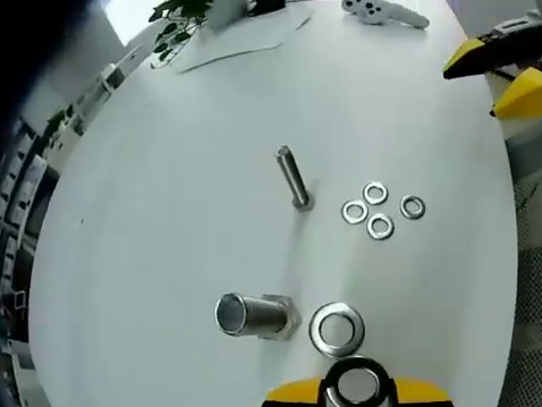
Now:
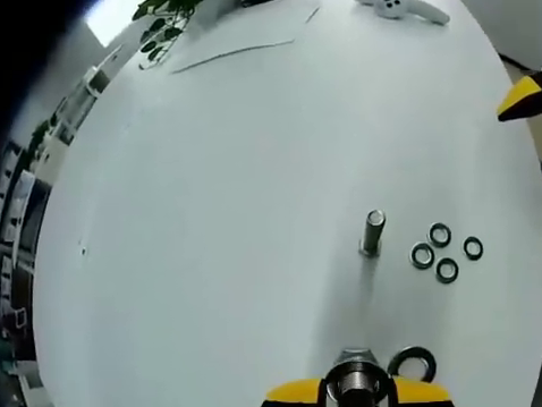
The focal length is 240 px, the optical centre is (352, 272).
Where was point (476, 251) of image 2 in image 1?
[417, 209]
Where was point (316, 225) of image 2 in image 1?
[261, 185]
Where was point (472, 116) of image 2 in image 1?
[431, 98]
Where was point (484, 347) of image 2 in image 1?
[427, 317]
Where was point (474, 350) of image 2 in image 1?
[414, 319]
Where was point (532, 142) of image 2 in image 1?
[497, 124]
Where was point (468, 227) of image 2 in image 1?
[410, 187]
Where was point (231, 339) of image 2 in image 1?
[175, 286]
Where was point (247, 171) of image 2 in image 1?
[217, 146]
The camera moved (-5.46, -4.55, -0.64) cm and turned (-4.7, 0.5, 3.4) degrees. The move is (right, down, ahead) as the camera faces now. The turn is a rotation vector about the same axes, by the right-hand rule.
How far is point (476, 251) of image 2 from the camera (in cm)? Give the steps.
In image 1: (417, 209)
Lens distortion: too large to triangulate
Depth by eye ≈ 17.4 cm
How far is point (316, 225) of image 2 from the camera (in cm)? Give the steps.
In image 1: (261, 185)
Lens distortion: too large to triangulate
Depth by eye ≈ 17.7 cm
